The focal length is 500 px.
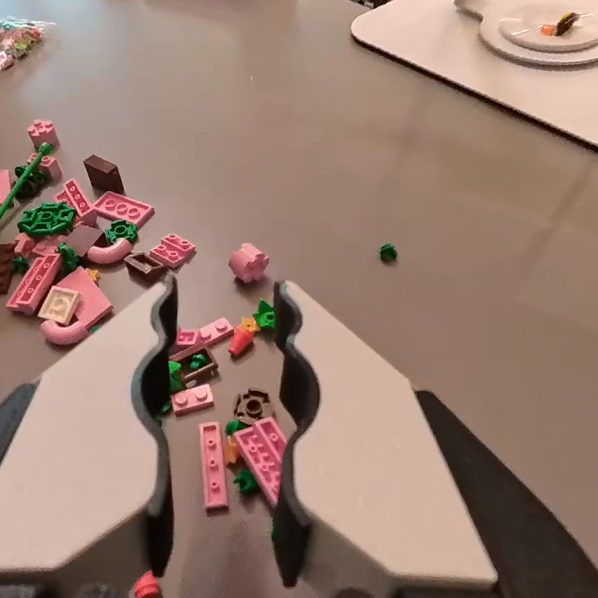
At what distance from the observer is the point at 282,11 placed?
1.379 ft

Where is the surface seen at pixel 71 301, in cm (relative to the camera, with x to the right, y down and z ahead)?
(-10.4, 0.2, 21.4)

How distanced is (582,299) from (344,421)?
0.186m

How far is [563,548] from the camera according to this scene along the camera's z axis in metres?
0.070

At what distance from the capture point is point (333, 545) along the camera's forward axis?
6.7cm

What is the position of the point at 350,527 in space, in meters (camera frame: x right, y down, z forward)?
(0.006, 0.032, 0.068)

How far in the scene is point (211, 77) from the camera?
356 millimetres

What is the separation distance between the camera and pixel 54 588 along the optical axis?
56 mm

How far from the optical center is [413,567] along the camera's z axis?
64 millimetres

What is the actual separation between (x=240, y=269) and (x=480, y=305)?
0.346 ft

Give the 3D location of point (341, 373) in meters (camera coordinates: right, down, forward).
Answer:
(0.007, 0.015, 0.098)

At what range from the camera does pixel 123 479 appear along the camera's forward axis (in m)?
0.071

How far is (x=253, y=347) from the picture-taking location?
21.2 centimetres

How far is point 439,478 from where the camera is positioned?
78mm
